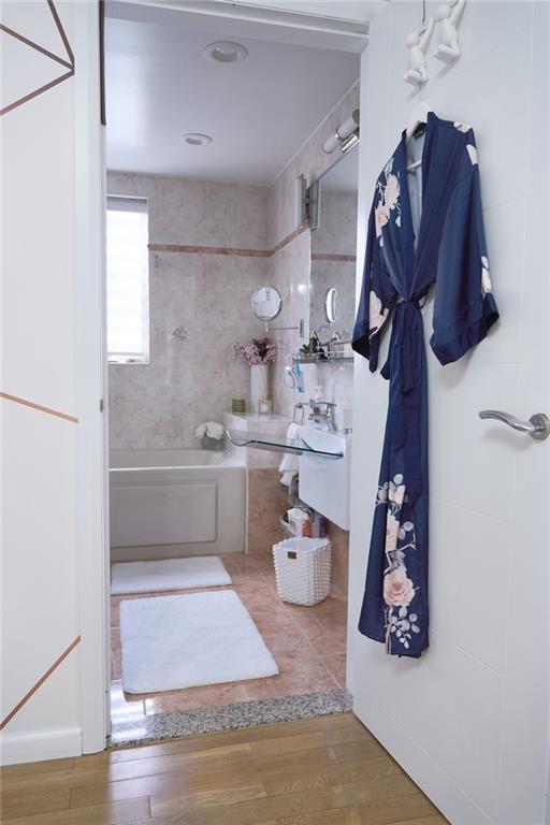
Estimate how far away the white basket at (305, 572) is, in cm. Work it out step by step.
Edge pixels: (301, 537), (301, 606)
Real span ≈ 33.9 cm
Span in pixels = 606 - 537 = 69 px
Focal length ≈ 610 px
Depth = focal length * real span / span in pixels = 610 * 33.9 / 69 = 299.7 cm
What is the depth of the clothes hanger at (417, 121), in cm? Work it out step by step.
Edge pixels: (427, 102), (407, 139)
Real span ≈ 10.8 cm
Span in pixels = sqrt((427 - 407)^2 + (139 - 102)^2) = 42 px
Depth = focal length * real span / span in pixels = 610 * 10.8 / 42 = 156.9 cm
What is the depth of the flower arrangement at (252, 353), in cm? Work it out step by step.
Edge pixels: (235, 355), (276, 349)
Real span ≈ 30.5 cm
Span in pixels = sqrt((276 - 235)^2 + (355 - 349)^2) = 41 px
Depth = focal length * real span / span in pixels = 610 * 30.5 / 41 = 453.8 cm
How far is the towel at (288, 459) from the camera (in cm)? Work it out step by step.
Edge pixels: (291, 422), (287, 487)
Real span ≈ 36.0 cm
Span in pixels = sqrt((291 - 287)^2 + (487 - 422)^2) = 65 px
Depth = focal length * real span / span in pixels = 610 * 36.0 / 65 = 337.8 cm
